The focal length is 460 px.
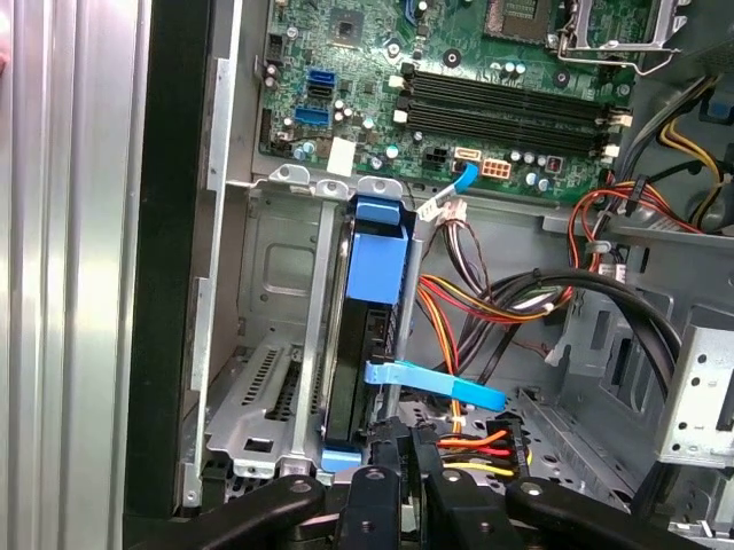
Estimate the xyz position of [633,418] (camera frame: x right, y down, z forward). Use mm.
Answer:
(155, 80, 261)

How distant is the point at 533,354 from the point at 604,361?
0.06 metres

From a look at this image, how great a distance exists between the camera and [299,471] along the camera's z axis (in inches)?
7.57

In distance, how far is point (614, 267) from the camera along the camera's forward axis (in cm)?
29.3

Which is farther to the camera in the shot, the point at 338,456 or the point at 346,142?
the point at 346,142

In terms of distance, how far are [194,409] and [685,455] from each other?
8.18 inches

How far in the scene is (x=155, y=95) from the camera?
149 mm

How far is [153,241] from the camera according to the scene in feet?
0.52

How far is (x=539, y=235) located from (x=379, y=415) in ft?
0.67

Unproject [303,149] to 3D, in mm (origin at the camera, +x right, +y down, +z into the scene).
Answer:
(-42, -87, 301)

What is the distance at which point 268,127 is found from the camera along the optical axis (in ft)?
0.98

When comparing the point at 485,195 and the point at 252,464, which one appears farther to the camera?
the point at 485,195

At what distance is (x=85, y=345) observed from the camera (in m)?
0.34

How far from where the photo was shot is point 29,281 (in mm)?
329

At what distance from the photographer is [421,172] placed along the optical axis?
31.1 cm

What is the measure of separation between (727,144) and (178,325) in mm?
381

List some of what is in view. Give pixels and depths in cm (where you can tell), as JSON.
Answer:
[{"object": "disk", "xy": [362, 343], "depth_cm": 18.8}, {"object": "metal drive cage", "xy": [270, 401], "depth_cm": 24.2}, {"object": "flat blue data cable", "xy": [436, 384]}]
